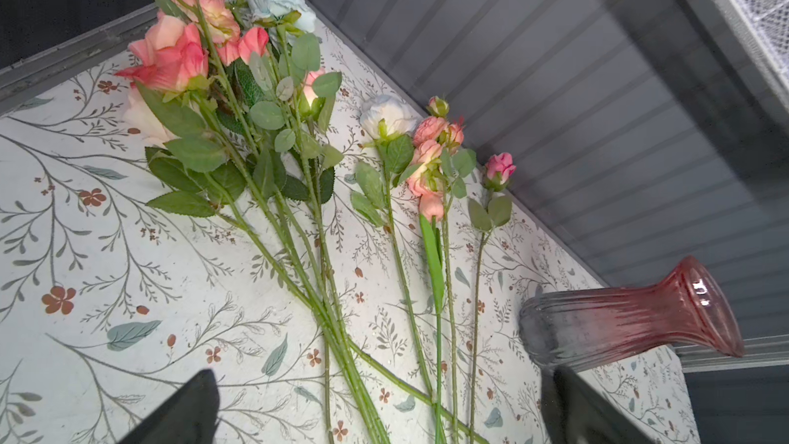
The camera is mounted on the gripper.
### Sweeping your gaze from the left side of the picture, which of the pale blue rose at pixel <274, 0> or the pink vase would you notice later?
The pink vase

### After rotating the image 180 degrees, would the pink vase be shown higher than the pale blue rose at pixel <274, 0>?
Yes

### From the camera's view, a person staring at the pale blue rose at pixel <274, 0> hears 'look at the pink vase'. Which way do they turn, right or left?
Right

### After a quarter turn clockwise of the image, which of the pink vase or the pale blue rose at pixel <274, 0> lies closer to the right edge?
The pale blue rose

